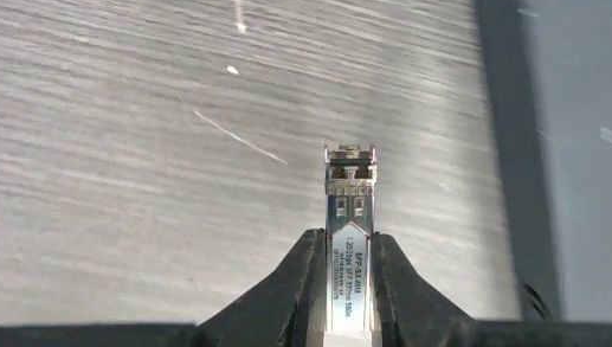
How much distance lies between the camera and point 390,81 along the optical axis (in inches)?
6.93

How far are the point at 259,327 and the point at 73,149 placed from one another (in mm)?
131

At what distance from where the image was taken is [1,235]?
19.2 cm

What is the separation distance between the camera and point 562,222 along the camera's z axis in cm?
14.5

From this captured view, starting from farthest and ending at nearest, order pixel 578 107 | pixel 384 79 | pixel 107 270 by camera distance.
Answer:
pixel 107 270 → pixel 384 79 → pixel 578 107

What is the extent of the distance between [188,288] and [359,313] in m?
0.080

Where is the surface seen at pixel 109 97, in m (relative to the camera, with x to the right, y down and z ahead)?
(-0.065, -0.025, 0.178)

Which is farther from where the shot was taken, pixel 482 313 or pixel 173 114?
pixel 482 313

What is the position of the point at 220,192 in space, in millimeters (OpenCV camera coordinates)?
(-30, 7, 188)

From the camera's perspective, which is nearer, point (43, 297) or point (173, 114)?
point (173, 114)

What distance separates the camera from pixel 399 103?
178mm

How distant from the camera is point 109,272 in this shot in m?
0.197

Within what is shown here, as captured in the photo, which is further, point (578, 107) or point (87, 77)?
point (87, 77)

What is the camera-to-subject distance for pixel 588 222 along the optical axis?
5.68 inches

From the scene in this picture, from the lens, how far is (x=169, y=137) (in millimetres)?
182

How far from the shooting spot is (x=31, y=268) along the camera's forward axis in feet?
0.643

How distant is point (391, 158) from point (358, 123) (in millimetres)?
18

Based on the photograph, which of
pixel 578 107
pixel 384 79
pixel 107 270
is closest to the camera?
pixel 578 107

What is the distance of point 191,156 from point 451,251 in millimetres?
104

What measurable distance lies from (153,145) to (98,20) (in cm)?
4.3

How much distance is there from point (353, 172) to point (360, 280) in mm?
31

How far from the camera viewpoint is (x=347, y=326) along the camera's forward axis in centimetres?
14.8

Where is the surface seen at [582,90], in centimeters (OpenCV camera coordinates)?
(7.6, -2.3, 13.3)
